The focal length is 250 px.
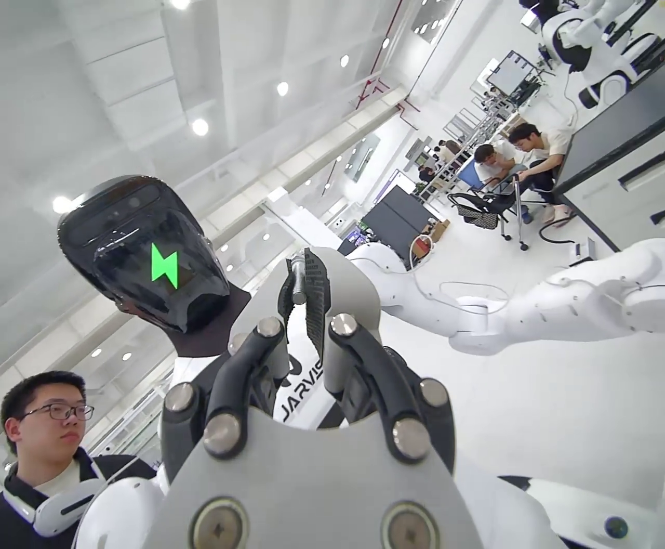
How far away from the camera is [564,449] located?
2.951ft

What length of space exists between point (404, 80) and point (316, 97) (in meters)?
2.450

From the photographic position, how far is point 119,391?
4.985m

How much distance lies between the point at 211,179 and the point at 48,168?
2.257 m

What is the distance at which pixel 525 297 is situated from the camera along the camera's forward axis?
1.289 ft

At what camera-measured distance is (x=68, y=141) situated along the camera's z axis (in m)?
2.634

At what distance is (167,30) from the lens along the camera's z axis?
2.673 metres

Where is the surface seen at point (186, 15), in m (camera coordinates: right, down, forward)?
(-1.553, -2.955, 2.692)

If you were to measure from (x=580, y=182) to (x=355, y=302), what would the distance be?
0.757m

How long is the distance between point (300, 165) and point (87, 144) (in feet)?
11.651

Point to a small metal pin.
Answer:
[296,284]

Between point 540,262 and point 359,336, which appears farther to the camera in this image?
point 540,262

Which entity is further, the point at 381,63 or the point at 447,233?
the point at 381,63

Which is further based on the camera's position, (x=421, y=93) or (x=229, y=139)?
(x=421, y=93)

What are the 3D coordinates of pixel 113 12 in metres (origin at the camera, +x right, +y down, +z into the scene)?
(-2.031, -2.526, 2.177)

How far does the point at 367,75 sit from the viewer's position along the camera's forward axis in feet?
19.009

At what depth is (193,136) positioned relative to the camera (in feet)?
12.535

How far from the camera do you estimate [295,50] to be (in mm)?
4038
